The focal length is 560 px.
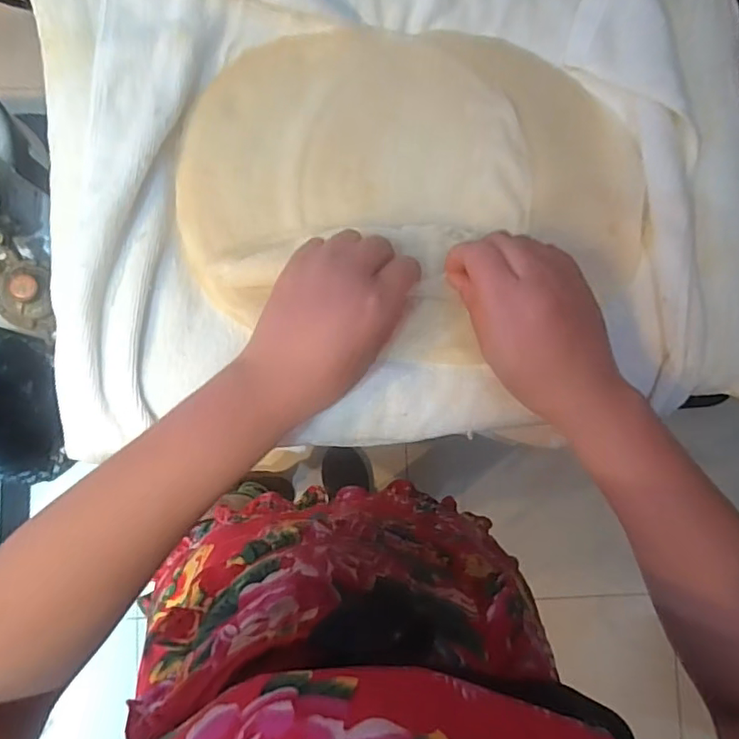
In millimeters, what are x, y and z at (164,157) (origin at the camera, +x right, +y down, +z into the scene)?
(-143, -148, 389)

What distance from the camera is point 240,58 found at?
40.6 centimetres

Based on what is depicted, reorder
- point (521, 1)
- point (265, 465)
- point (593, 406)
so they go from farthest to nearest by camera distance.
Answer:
point (265, 465) → point (521, 1) → point (593, 406)

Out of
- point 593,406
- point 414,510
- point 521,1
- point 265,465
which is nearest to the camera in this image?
point 593,406

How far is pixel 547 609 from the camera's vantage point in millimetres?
1296

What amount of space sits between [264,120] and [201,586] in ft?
1.235

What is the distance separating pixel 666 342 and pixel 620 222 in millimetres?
92

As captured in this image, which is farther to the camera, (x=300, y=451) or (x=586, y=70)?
(x=300, y=451)

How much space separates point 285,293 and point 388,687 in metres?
0.208

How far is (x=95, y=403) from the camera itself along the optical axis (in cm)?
37.5

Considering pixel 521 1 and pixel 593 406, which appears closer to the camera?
pixel 593 406

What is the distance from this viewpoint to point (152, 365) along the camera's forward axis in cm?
37.4

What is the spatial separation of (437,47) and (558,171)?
13.2 centimetres

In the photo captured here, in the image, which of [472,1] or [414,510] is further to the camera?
[414,510]

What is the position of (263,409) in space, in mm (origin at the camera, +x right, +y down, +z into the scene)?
(-59, 22, 310)

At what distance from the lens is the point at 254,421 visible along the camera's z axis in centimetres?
30.8

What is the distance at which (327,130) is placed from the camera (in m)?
0.405

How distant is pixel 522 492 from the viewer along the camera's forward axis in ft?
4.196

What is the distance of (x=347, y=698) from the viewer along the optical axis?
0.765 ft

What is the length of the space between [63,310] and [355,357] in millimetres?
198

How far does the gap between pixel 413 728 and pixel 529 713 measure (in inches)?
2.26

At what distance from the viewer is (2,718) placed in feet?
0.867

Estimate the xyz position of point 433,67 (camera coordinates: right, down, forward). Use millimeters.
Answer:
(48, -225, 415)
